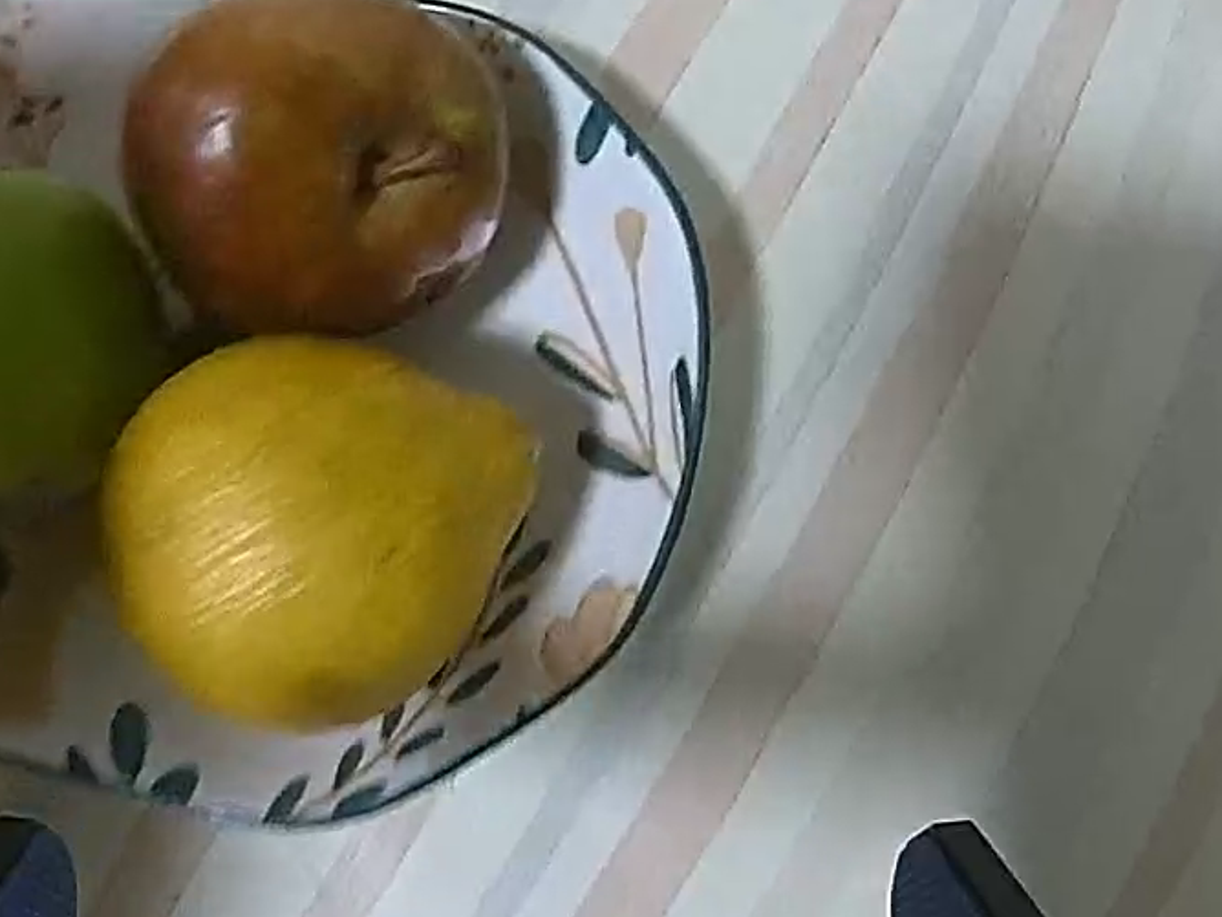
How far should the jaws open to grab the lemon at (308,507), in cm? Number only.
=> 5.9
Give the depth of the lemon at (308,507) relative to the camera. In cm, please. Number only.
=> 15.2
